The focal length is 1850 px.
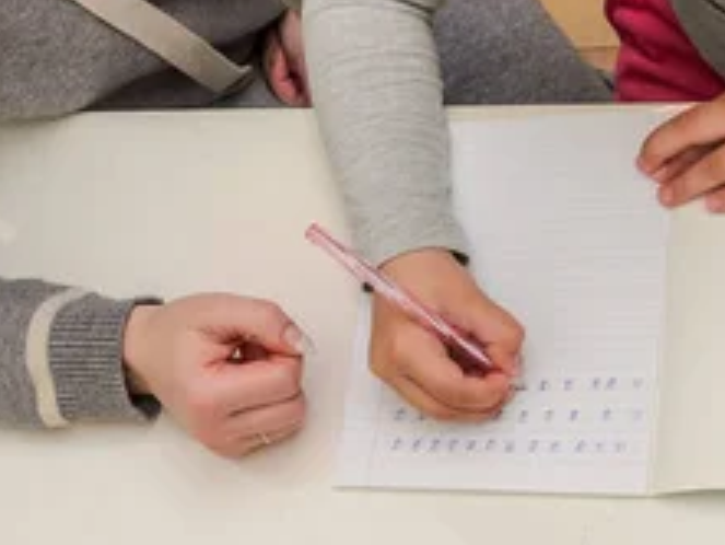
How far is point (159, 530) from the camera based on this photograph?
90 centimetres

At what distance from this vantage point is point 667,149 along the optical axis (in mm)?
879

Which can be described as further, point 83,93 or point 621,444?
point 83,93

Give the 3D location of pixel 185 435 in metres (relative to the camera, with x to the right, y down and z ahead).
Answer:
(-0.09, 0.08, 0.93)

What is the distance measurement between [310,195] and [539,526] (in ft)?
0.78

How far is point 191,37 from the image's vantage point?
111cm

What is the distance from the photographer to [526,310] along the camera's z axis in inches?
35.0

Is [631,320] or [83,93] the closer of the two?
[631,320]

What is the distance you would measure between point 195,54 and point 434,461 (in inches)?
14.3

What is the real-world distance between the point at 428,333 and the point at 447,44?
358 millimetres

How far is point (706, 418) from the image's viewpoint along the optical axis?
0.81m

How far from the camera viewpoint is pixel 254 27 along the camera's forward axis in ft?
3.89

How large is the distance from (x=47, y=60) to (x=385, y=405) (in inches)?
12.0

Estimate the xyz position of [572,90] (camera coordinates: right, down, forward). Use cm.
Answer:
(14, -12, 120)

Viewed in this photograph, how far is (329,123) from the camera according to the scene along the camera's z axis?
96 cm

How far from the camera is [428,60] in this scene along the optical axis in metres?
0.97

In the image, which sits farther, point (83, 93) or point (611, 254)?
point (83, 93)

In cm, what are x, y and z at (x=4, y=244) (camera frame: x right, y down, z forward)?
(-20, -2, 102)

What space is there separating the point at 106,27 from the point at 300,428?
0.30m

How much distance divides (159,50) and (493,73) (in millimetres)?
220

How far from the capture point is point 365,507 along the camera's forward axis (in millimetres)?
868
